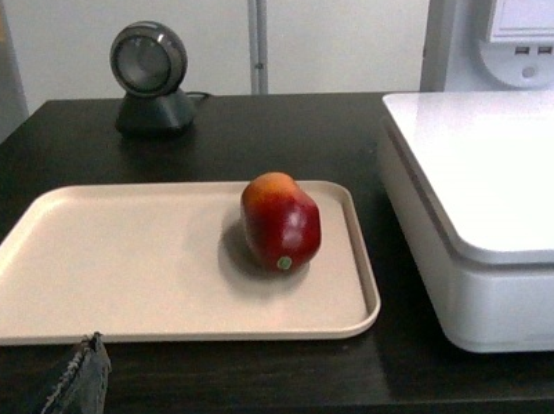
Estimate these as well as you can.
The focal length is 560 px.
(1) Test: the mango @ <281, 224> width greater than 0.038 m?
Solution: Yes
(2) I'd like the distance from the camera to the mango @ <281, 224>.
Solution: From where the picture was taken, the mango @ <281, 224> is about 41.5 cm away.
